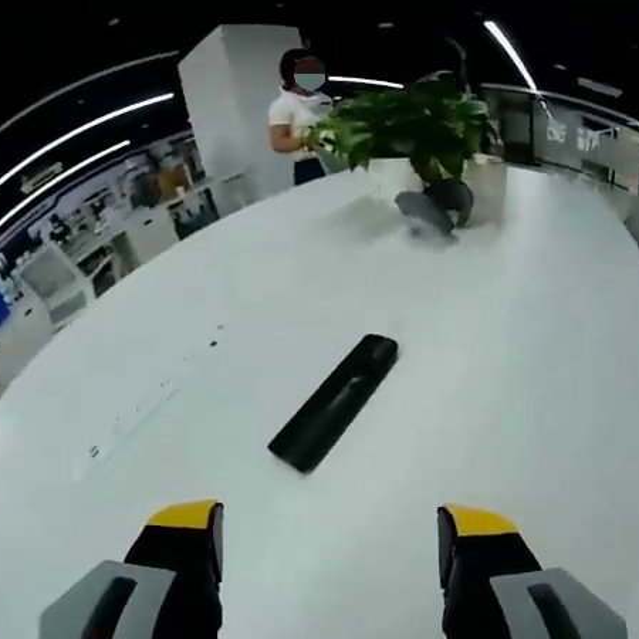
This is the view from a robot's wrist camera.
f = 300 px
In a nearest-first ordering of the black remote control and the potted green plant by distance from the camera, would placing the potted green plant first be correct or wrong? Wrong.
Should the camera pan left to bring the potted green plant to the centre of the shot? No.
